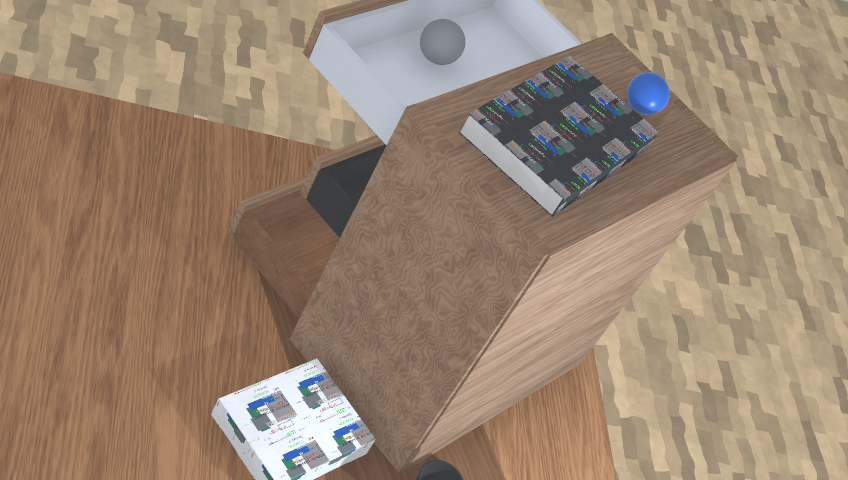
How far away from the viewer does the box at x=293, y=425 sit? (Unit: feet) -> Roughly 6.0 feet.
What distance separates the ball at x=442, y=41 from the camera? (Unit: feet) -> Roughly 6.0 feet.
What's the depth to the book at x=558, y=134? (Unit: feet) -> Roughly 5.5 feet.
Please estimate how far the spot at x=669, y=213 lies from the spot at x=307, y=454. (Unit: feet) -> Roughly 1.9 feet.
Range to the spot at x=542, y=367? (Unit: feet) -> Roughly 6.6 feet.
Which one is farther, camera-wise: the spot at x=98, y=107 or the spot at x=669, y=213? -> The spot at x=98, y=107.
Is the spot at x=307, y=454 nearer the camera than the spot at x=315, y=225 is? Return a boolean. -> True
